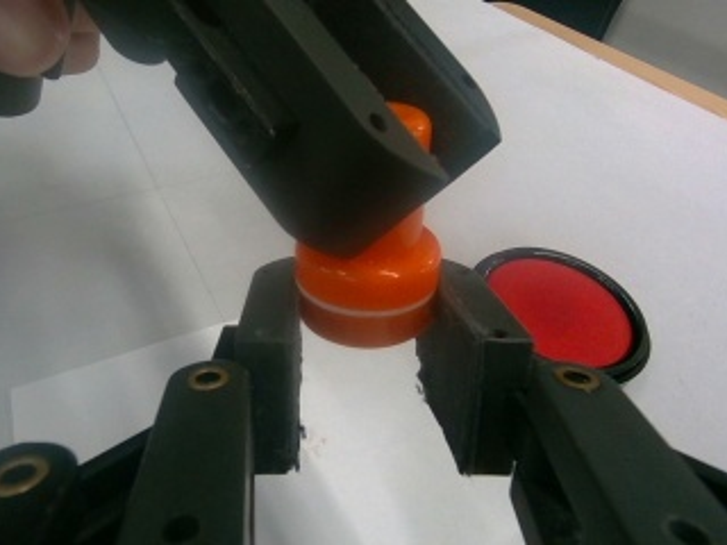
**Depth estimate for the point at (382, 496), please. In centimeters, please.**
14.8 centimeters.

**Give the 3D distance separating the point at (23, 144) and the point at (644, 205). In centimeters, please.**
33.2 centimeters.

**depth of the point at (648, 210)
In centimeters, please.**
27.7 centimeters.

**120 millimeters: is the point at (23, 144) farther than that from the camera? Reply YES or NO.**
YES.

